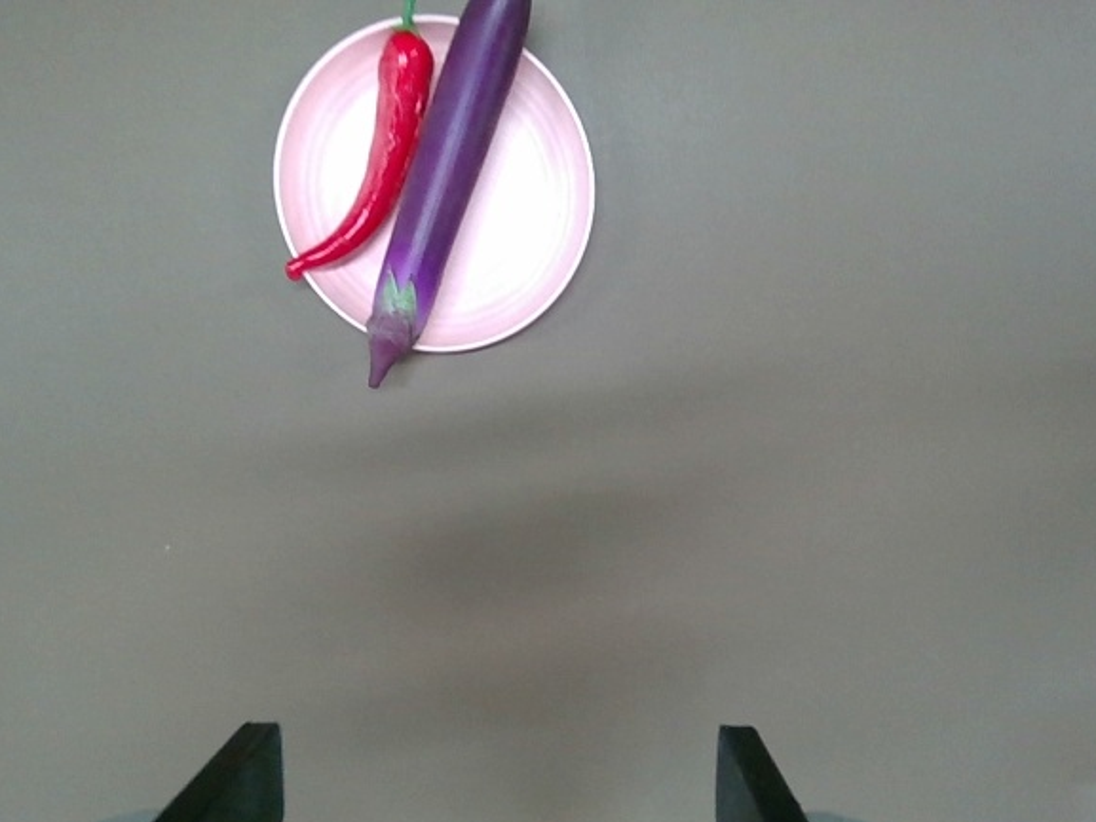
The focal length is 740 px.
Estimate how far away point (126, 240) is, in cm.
46.9
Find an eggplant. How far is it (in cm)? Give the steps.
Position in the image: (477, 74)
Edges: (407, 179), (468, 200)
Span in the image = √((468 - 407)² + (200 - 179)²) = 65 px
Physical span ≈ 3.8 cm
Distance = focal length · physical span / span in the image = 740 · 3.8 / 65 = 43.3 cm
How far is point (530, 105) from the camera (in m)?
0.458
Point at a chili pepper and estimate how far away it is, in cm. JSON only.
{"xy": [405, 65], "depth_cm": 43.3}
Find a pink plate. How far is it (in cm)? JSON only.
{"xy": [529, 223], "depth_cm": 47.7}
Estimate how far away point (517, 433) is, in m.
0.519
